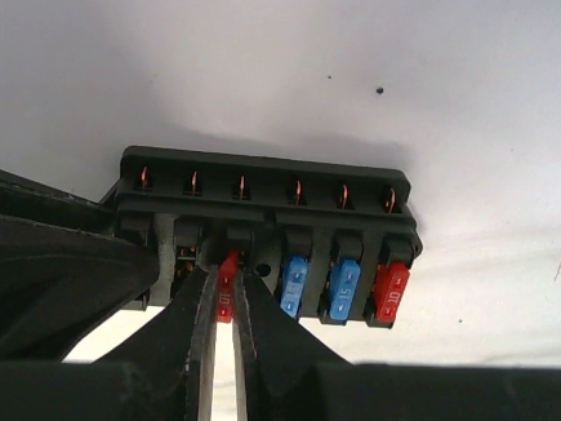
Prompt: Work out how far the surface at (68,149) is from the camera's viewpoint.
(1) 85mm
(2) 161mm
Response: (2)

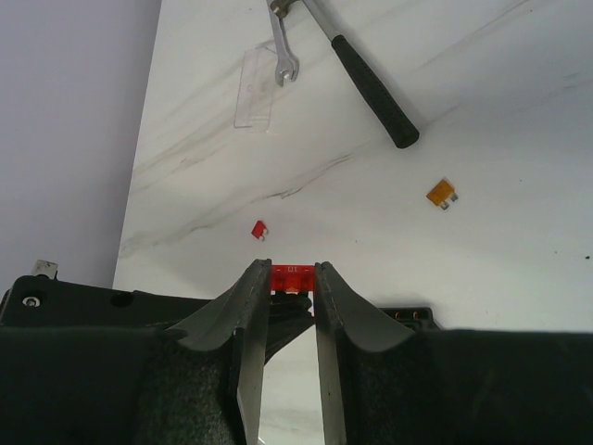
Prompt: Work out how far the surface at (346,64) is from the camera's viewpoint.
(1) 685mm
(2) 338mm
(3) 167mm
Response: (2)

